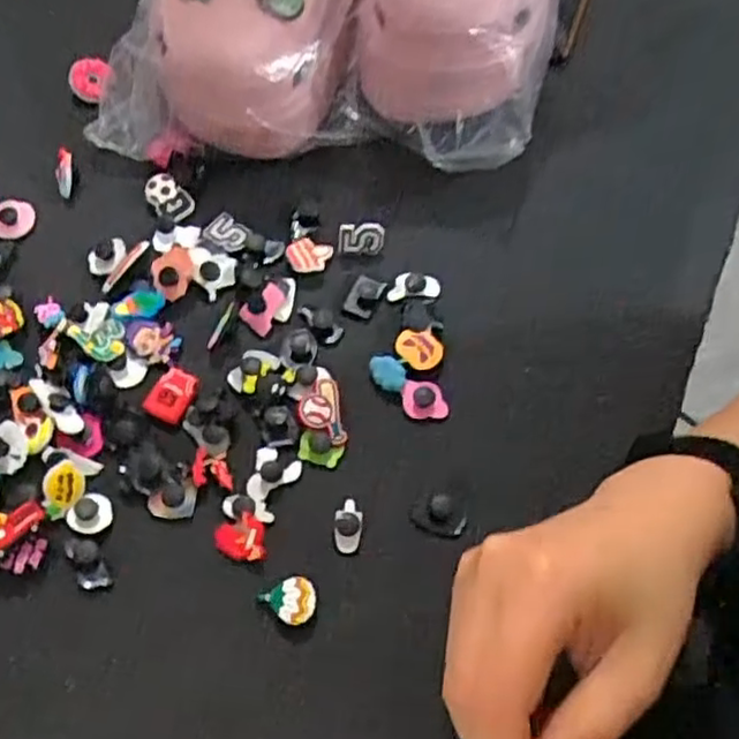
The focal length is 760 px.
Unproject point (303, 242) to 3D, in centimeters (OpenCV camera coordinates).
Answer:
(-3.8, -7.3, 44.4)

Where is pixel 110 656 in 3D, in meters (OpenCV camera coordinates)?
(-0.122, 0.135, 0.346)

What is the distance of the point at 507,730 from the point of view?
23.3cm

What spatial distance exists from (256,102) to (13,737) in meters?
0.34

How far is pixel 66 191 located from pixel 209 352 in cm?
14.1

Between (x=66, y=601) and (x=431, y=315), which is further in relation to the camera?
(x=431, y=315)

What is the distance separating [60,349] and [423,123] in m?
0.25

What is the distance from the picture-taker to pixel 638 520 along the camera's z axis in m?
0.28

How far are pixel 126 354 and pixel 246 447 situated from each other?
8.5 centimetres

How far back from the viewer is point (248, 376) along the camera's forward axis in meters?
0.40

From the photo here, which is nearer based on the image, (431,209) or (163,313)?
(163,313)

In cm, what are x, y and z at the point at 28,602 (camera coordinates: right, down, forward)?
(-16.2, 11.1, 34.9)

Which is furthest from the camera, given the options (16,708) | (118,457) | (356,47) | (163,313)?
(356,47)

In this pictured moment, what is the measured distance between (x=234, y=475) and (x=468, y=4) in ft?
0.94

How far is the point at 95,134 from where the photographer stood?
46.9 cm

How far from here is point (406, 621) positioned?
367mm

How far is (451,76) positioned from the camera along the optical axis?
0.45 metres

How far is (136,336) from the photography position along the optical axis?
41.1cm

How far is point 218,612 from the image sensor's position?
35.9 cm

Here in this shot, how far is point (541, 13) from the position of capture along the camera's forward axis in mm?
471

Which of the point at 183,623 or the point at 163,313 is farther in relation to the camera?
the point at 163,313

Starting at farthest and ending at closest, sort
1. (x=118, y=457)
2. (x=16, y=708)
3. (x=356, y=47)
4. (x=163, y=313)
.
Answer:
(x=356, y=47) → (x=163, y=313) → (x=118, y=457) → (x=16, y=708)
